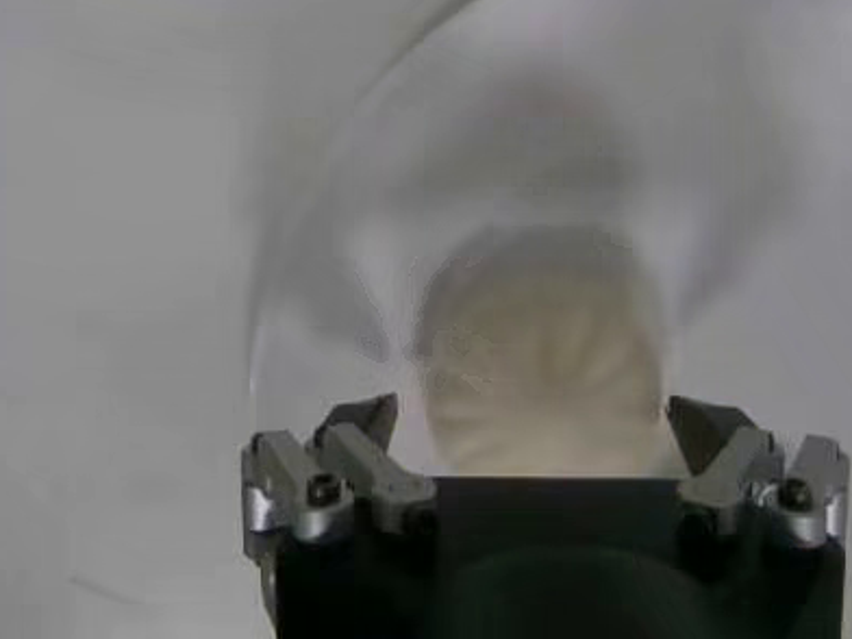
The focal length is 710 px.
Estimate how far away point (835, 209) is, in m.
0.261
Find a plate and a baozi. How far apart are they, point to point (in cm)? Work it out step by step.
Plate: pixel (842, 209), depth ≈ 26.1 cm
Baozi: pixel (542, 348), depth ≈ 25.5 cm
Offset in the image plane ≈ 12.2 cm
Depth offset = 26.1 − 25.5 = 0.6 cm
Total distance = √(offset in the image plane² + depth offset²) = √(12.2² + 0.6²) = 12.2 cm
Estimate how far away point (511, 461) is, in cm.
26.6
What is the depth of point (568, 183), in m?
0.252
